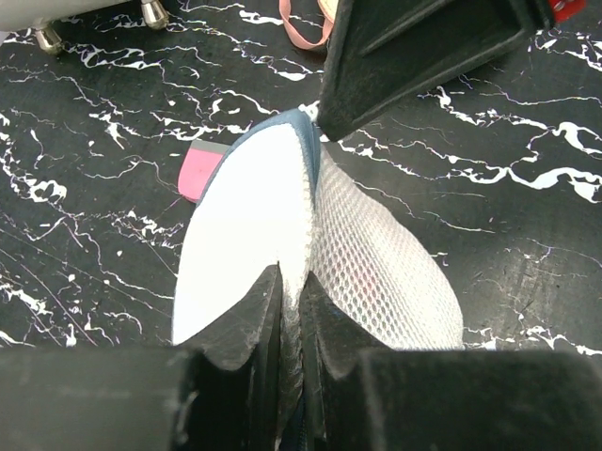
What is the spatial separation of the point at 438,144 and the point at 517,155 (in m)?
0.061

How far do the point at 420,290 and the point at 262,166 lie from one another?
0.095m

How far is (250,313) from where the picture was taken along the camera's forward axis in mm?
100

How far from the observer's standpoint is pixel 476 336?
28.4 centimetres

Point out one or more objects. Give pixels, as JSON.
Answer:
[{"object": "mesh", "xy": [380, 268]}]

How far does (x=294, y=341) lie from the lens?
118 mm

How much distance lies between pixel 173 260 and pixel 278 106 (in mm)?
167

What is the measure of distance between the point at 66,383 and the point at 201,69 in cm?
41.7

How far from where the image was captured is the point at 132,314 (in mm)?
333

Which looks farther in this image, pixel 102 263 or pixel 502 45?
pixel 102 263

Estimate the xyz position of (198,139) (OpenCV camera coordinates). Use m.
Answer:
(-0.090, -0.075, 0.355)

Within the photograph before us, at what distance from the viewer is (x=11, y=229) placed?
38.2cm

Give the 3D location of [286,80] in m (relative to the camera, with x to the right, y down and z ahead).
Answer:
(-0.014, -0.136, 0.382)

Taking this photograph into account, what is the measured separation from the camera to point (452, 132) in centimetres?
33.6

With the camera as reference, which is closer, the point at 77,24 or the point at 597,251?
the point at 597,251

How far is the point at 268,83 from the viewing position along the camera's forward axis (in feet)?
1.263

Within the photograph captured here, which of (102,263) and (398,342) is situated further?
(102,263)

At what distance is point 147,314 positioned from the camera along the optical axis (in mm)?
331
